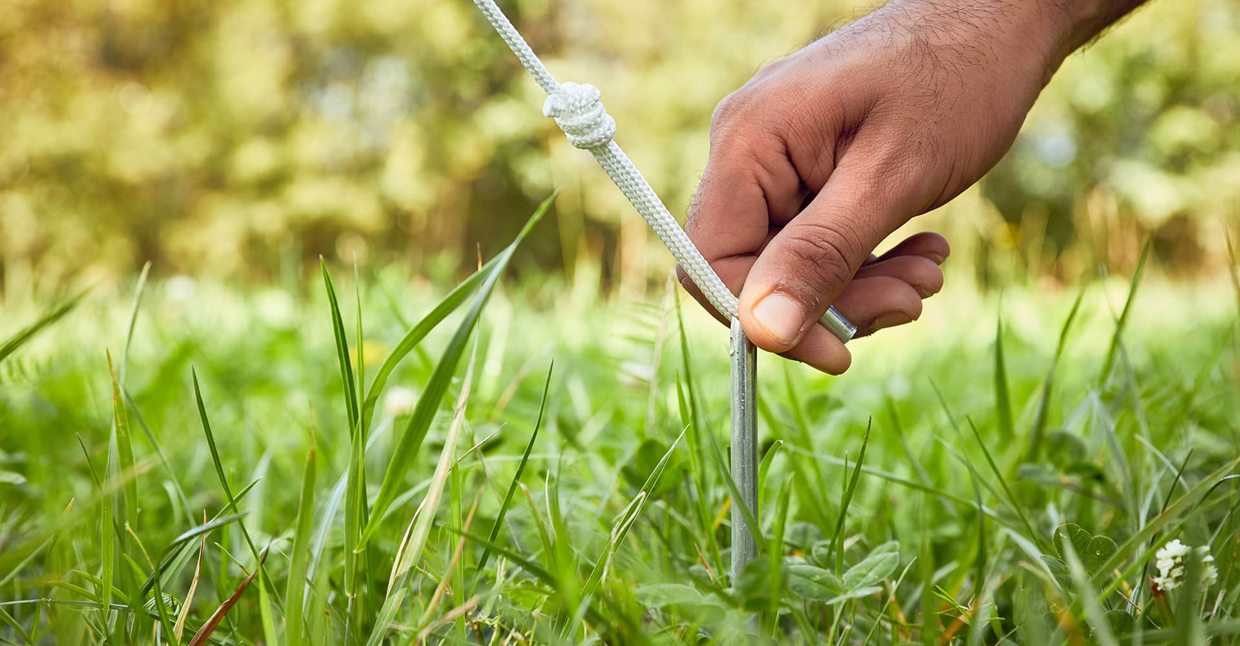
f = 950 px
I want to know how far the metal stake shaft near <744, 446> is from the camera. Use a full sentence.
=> The depth of the metal stake shaft near <744, 446> is 32.4 cm.
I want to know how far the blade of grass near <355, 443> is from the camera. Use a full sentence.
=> The depth of the blade of grass near <355, 443> is 29.8 cm.
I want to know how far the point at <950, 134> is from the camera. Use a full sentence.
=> The depth of the point at <950, 134> is 39.6 cm.
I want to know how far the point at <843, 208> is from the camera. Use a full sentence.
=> The depth of the point at <843, 208> is 36.6 cm.
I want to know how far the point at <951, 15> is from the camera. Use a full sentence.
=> The depth of the point at <951, 15> is 42.3 cm.
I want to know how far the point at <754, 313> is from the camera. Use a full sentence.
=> The depth of the point at <754, 313> is 33.7 cm.
